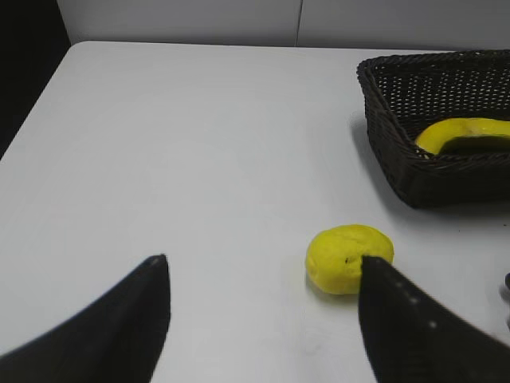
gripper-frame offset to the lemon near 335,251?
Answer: 6.7 cm to the right / 11.1 cm down / 20.7 cm forward
